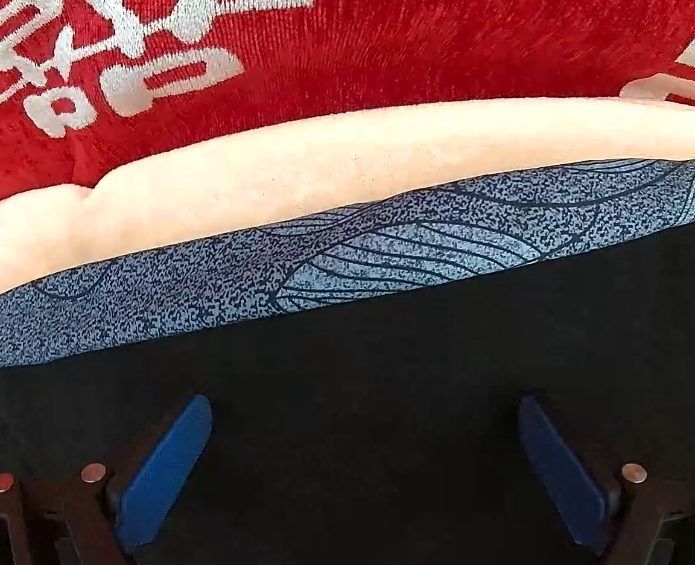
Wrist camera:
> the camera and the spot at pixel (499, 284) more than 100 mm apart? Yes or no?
Yes
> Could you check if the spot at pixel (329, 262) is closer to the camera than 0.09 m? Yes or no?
No
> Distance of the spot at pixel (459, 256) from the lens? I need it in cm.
About 14.0 cm
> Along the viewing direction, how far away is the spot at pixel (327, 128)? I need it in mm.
About 161 mm
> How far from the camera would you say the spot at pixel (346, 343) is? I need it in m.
About 0.135 m
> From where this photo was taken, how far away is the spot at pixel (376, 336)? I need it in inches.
About 5.3 in
